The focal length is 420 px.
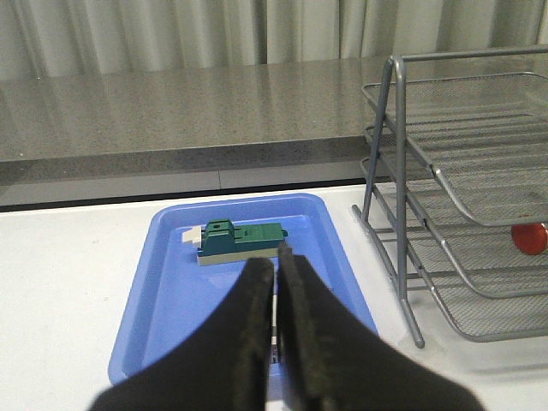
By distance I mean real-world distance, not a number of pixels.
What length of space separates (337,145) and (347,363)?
643mm

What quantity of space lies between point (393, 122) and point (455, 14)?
0.895m

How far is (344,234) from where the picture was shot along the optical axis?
0.610 meters

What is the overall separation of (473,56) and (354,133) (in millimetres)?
281

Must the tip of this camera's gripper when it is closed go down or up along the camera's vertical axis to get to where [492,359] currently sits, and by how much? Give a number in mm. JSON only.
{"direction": "down", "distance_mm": 135}

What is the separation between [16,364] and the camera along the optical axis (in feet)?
1.451

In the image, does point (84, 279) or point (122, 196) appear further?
point (122, 196)

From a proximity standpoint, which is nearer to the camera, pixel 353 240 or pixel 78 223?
pixel 353 240

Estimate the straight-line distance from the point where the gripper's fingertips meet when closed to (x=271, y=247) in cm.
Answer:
44.5

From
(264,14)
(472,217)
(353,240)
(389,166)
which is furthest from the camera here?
(264,14)

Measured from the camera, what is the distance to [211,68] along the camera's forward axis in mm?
1118

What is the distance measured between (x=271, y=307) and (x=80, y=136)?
739mm

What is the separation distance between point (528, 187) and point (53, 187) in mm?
677

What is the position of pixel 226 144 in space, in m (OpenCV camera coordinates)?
(-0.079, -0.071, 0.685)

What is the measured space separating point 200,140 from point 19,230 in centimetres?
31.2

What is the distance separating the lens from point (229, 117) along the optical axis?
2.591 feet

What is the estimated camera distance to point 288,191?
0.728 meters

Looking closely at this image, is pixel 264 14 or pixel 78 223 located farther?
pixel 264 14

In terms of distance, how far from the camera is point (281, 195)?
0.658 metres

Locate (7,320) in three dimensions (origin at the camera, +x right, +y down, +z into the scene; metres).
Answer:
(-0.313, 0.155, 0.497)

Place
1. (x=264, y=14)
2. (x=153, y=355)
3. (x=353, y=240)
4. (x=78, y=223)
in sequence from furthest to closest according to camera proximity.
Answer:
(x=264, y=14) > (x=78, y=223) > (x=353, y=240) > (x=153, y=355)

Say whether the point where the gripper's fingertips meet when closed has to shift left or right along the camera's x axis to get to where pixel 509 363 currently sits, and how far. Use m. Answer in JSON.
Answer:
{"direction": "right", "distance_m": 0.227}

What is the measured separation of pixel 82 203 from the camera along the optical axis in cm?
72.2

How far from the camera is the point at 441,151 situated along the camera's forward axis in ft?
1.720

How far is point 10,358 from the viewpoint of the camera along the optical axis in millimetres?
449

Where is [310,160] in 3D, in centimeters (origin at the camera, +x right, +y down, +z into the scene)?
(5.9, -4.6, 70.5)

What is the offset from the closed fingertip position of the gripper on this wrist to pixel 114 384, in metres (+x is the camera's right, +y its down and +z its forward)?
(-0.144, 0.143, 0.266)
